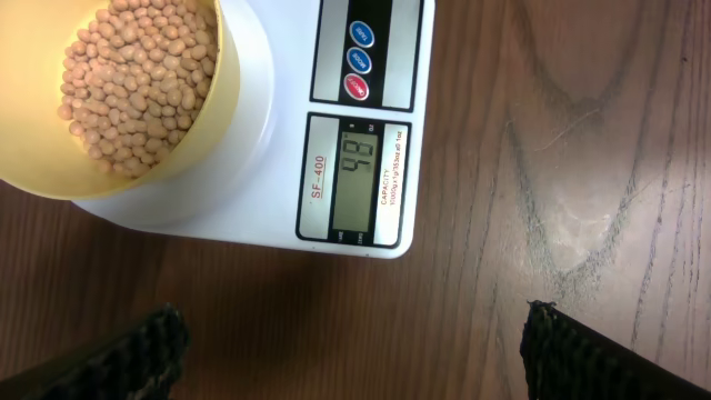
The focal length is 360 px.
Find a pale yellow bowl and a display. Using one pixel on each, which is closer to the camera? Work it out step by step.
Pale yellow bowl: pixel (48, 167), depth ≈ 15.6 cm
Display: pixel (359, 143), depth ≈ 19.6 cm
Compare the depths: 15.6 < 19.6
Answer: pale yellow bowl
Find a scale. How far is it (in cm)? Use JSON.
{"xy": [302, 185], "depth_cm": 19.5}
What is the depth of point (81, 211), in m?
0.229
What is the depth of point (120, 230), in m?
0.225
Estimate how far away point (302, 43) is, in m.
0.199
